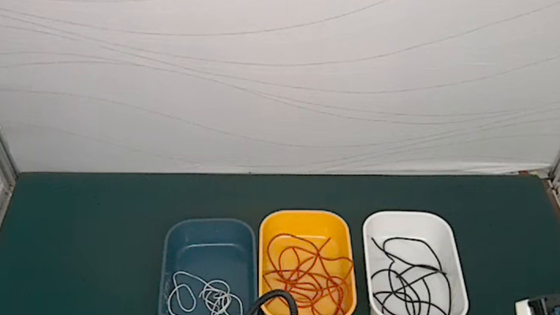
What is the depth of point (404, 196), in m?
1.23
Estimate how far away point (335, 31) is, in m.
1.00
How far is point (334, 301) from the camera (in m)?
1.02
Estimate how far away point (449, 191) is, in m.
1.23
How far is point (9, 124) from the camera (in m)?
1.15
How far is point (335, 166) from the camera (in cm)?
125.0
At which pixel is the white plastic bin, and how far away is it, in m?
(417, 286), 1.048 m
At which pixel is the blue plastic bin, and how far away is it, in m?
(210, 268), 1.082 m
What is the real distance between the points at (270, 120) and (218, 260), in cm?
30.2
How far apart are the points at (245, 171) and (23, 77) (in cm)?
48.2
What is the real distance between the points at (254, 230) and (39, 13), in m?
0.52
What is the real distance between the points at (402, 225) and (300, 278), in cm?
22.1
